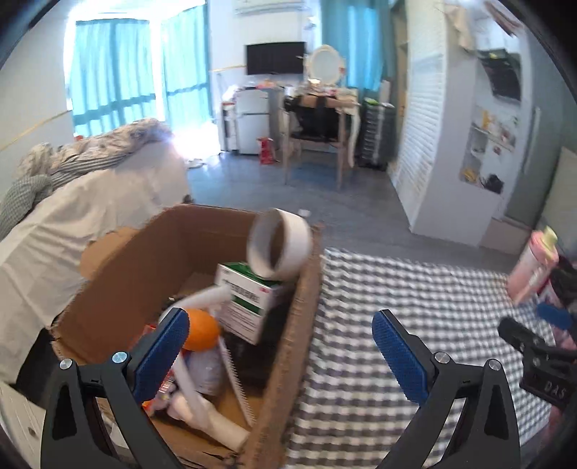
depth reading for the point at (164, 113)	2.70 m
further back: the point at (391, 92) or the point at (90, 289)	the point at (391, 92)
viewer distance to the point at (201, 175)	2.08 m
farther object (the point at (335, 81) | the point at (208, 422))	the point at (335, 81)
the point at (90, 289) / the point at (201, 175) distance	2.12 m
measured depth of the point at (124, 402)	0.04 m
